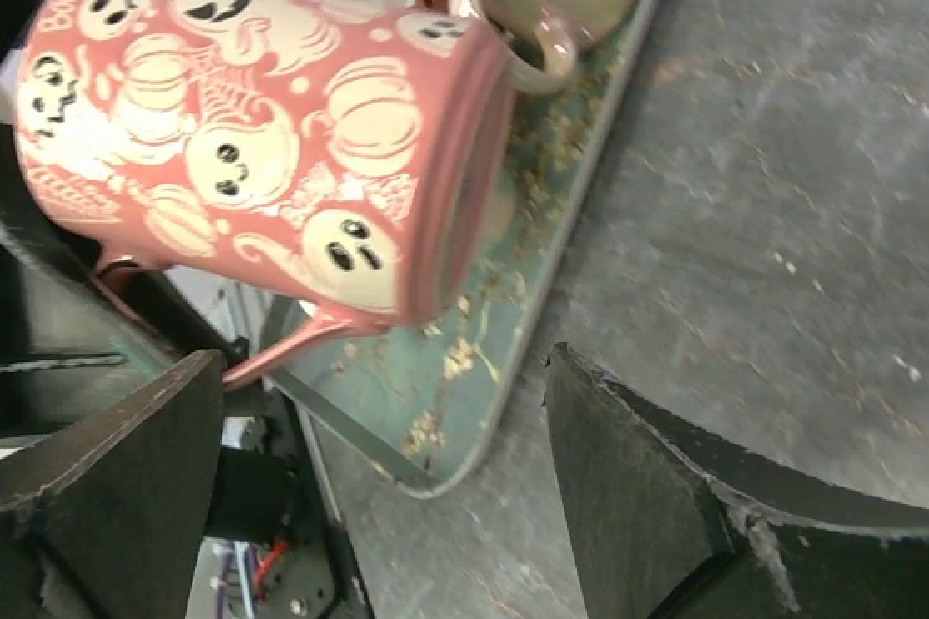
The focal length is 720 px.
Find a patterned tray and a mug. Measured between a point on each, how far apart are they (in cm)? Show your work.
Patterned tray: at (407, 389), depth ~ 45.4 cm
Mug: at (264, 122), depth ~ 16.1 cm
Gap in the image plane ~ 11.0 cm
Depth gap = 45.4 - 16.1 = 29.3 cm
Distance = sqrt(gap in the image plane**2 + depth gap**2) = sqrt(11.0**2 + 29.3**2) = 31.3 cm
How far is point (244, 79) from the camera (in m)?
0.162
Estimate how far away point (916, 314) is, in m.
0.245
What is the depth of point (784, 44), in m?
0.321
